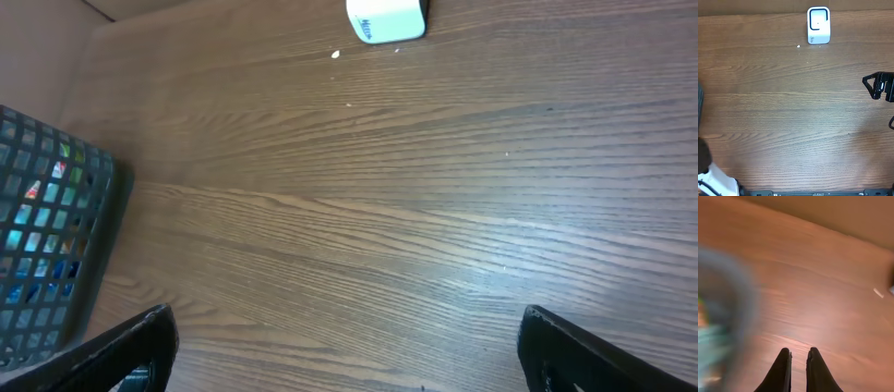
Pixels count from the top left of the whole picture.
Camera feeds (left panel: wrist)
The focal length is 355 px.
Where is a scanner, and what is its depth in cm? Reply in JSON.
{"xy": [384, 17], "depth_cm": 41.5}
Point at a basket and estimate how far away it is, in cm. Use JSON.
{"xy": [45, 251], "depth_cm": 51.5}
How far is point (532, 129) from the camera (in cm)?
34.8
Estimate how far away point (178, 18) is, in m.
0.70
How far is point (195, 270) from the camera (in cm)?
50.8
